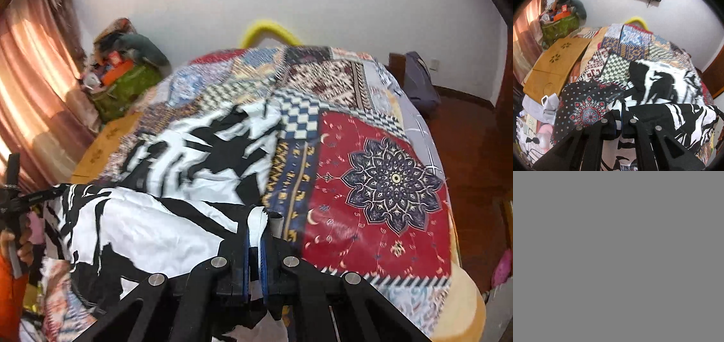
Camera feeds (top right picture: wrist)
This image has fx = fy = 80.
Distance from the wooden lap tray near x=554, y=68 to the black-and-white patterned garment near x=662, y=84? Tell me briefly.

About 486 millimeters, straight-line.

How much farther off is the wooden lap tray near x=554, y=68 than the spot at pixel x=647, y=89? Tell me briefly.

Roughly 83 millimeters farther from the camera.

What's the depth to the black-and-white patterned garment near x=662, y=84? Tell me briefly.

Around 233 millimeters.

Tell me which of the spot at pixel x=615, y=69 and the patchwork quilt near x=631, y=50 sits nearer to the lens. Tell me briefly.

The spot at pixel x=615, y=69 is closest.

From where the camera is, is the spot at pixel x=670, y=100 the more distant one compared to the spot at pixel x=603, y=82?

no

